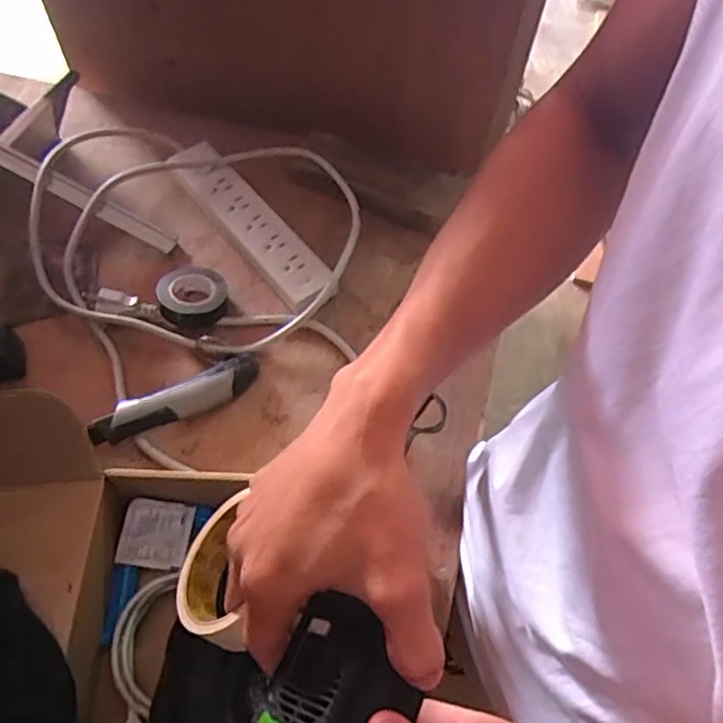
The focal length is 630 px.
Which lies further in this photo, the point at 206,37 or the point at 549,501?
the point at 206,37

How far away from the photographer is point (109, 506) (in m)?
0.437

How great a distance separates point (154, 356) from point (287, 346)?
0.126 m

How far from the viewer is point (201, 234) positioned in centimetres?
62.6

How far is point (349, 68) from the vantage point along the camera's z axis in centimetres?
76.3

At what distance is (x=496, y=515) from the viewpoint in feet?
1.319

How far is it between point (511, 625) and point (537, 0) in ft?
1.802

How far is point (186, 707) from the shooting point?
0.414 metres

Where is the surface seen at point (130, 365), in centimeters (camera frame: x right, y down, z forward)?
(-21.5, 0.3, 57.5)

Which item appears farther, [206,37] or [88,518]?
[206,37]

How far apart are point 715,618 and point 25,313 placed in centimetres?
59.7

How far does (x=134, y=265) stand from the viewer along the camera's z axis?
0.617 m

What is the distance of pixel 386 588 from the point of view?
0.268 metres

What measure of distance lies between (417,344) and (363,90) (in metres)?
0.604

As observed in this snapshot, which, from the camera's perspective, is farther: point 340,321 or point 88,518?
point 340,321

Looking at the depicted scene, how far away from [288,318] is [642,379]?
35.9 centimetres

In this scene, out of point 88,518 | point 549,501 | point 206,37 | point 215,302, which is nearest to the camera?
point 549,501

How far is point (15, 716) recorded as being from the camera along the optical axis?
13.94 inches

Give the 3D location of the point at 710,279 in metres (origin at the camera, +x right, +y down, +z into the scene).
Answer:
(0.125, -0.030, 0.230)

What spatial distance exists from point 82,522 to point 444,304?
29.0cm

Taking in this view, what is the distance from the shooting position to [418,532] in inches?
10.87

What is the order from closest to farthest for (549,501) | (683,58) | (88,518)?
(683,58)
(549,501)
(88,518)

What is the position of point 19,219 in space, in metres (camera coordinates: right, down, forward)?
(-0.342, -0.143, 0.610)
